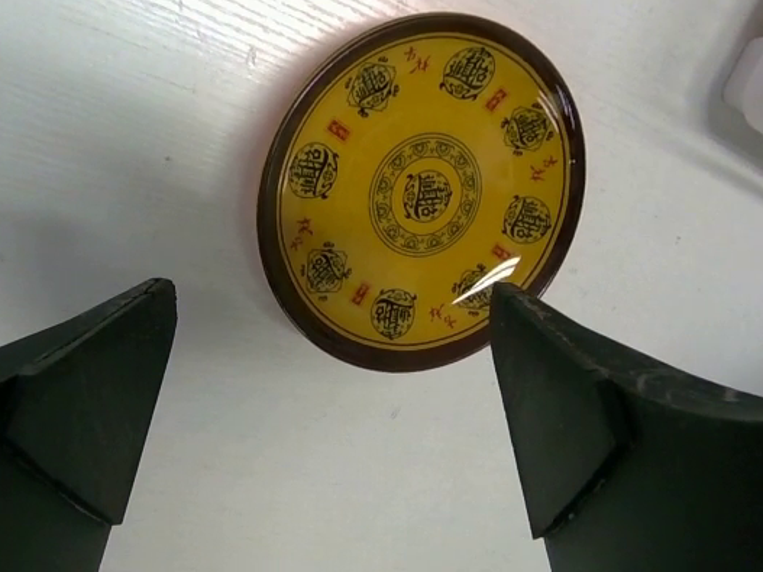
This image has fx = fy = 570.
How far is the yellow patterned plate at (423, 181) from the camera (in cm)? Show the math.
Actual span ≈ 15.0 cm
Edge pixels: (288, 314), (551, 65)
Span in the image = √((551 − 288)² + (314 − 65)²) = 362 px
Distance from the camera = focal length × actual span / span in the image = 570 × 15.0 / 362 = 23.6 cm
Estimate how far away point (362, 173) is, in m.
0.23
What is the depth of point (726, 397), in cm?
7.4
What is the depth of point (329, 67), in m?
0.21
